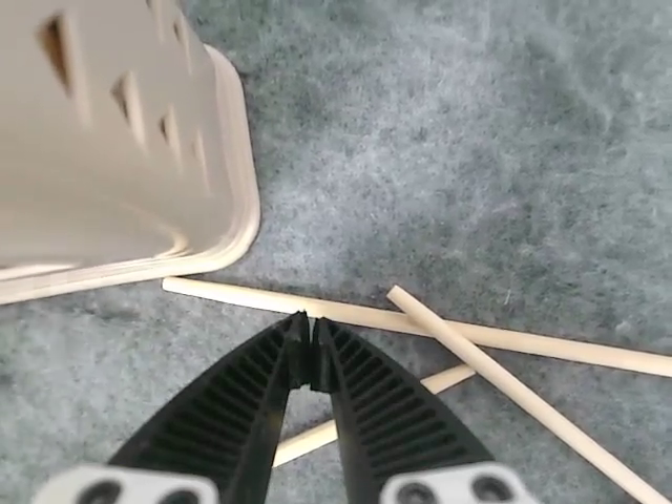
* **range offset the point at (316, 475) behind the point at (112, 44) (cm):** 6.7
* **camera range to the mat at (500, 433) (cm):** 14.0
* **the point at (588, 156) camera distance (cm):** 14.3
